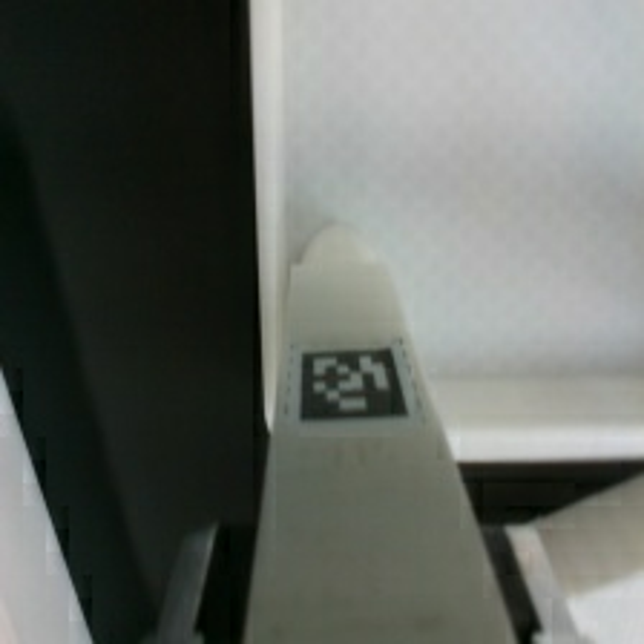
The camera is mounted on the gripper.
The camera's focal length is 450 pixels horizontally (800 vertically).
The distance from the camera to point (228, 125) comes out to 16 cm.
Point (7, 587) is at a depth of 18 cm.
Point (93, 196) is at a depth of 17 cm.
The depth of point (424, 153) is 16 cm.
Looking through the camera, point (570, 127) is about 16 cm away.
